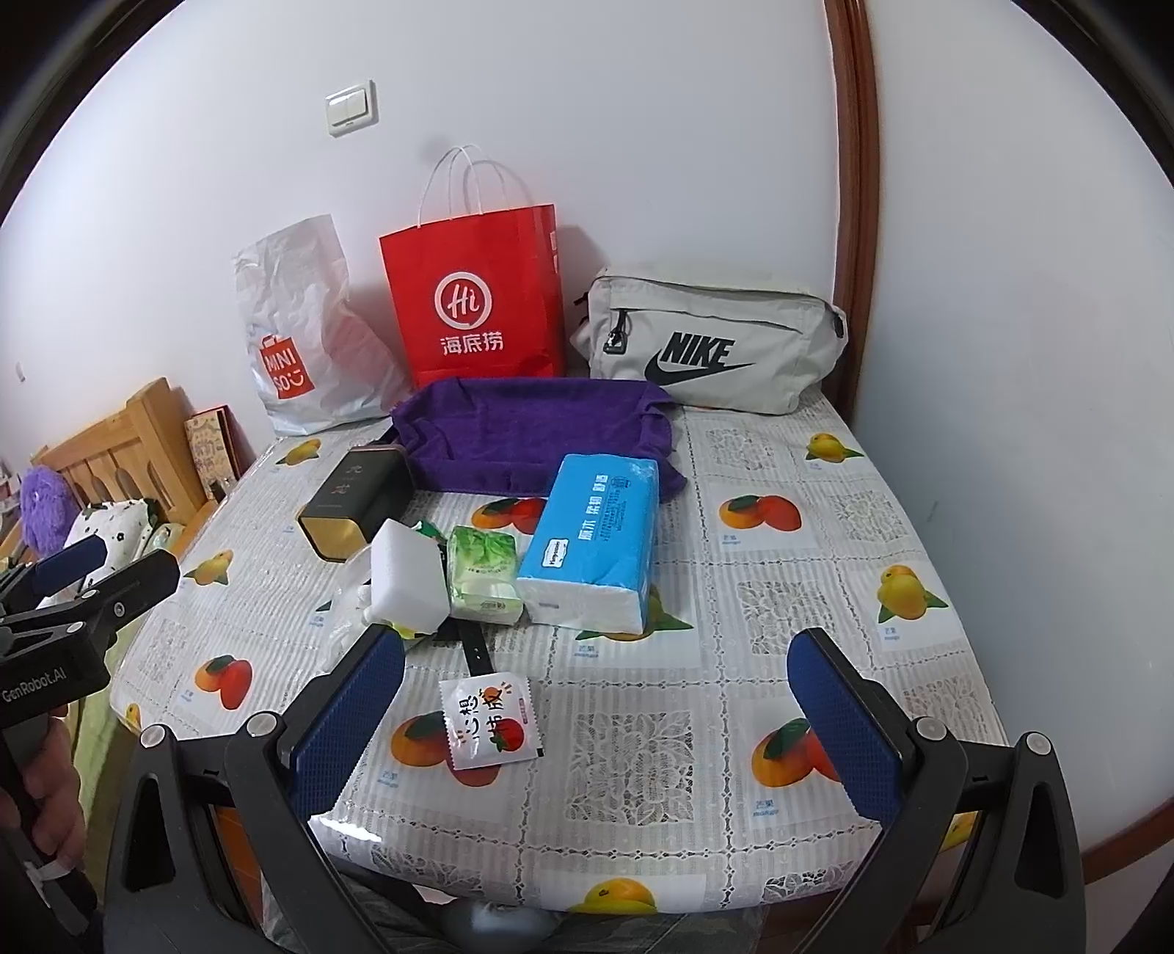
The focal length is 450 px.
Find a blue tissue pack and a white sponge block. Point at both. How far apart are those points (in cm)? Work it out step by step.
Blue tissue pack: pixel (594, 539), depth ≈ 33.2 cm
White sponge block: pixel (407, 572), depth ≈ 29.4 cm
Offset across the image ≈ 13.2 cm
Depth offset = 33.2 − 29.4 = 3.8 cm
Straight-line distance = √(offset across the image² + depth offset²) = √(13.2² + 3.8²) = 13.7 cm
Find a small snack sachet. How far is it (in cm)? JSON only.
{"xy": [491, 715], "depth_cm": 27.1}
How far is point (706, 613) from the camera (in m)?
0.342
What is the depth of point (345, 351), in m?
0.551
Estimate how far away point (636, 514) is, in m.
0.352
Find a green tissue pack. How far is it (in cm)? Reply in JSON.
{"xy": [484, 576], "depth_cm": 32.9}
